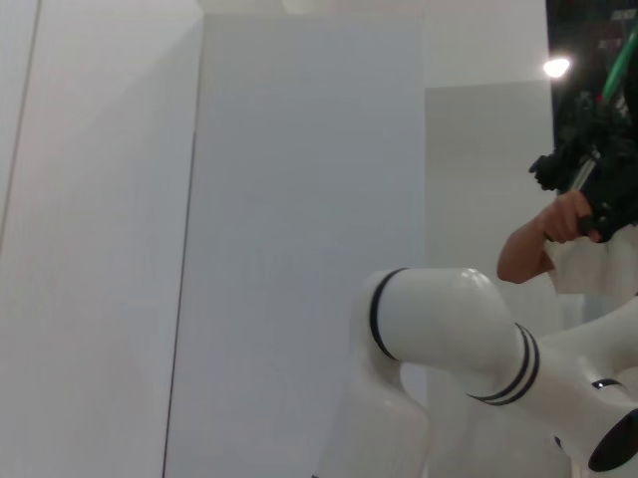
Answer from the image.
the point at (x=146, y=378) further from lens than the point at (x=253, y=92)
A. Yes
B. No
B
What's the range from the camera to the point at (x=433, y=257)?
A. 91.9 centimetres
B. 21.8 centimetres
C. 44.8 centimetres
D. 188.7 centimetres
D
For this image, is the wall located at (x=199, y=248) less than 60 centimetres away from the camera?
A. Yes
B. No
B
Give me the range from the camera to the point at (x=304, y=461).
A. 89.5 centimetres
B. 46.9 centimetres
A
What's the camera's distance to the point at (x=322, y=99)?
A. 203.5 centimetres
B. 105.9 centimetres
B
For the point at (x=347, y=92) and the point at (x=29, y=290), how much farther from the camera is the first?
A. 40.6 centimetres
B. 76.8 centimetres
A
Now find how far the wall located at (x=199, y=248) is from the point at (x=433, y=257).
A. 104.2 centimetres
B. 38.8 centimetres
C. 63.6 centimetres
A
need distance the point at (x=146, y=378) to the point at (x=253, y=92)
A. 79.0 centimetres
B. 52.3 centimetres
B
